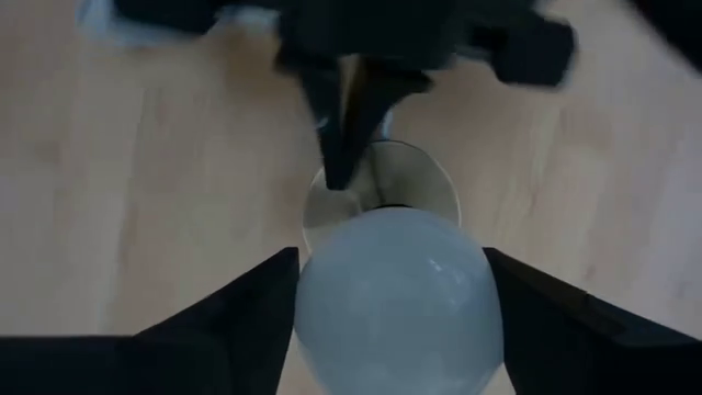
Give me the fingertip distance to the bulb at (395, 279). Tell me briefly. Approximately 2.2 cm.
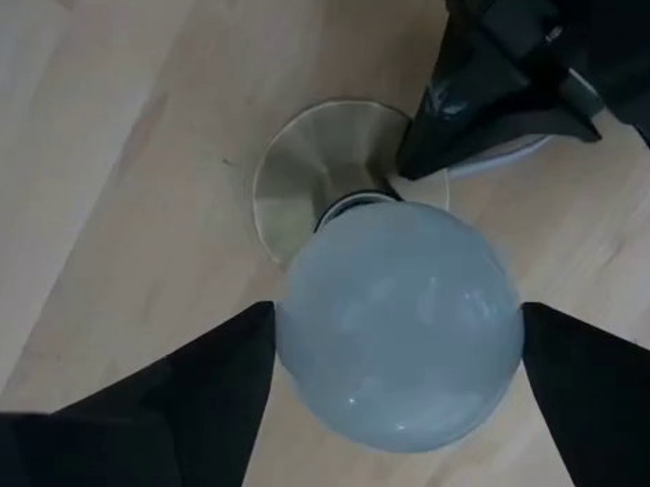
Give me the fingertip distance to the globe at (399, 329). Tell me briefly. Approximately 1.2 cm.
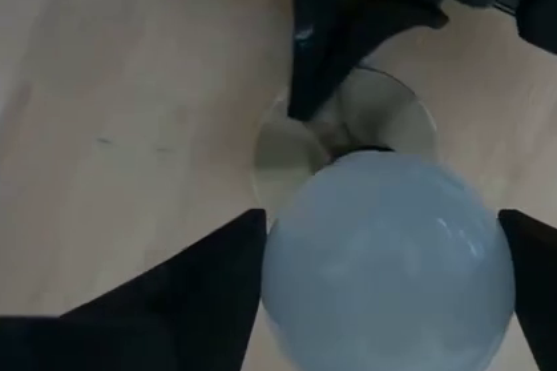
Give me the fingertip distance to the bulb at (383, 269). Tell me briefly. Approximately 2.0 cm.
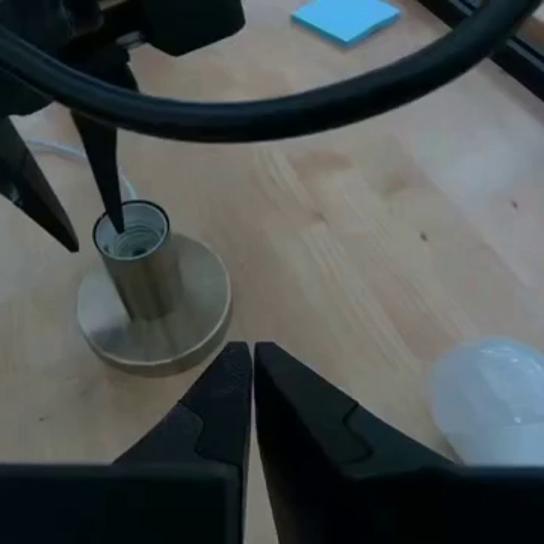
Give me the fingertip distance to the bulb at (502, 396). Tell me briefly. Approximately 22.4 cm.
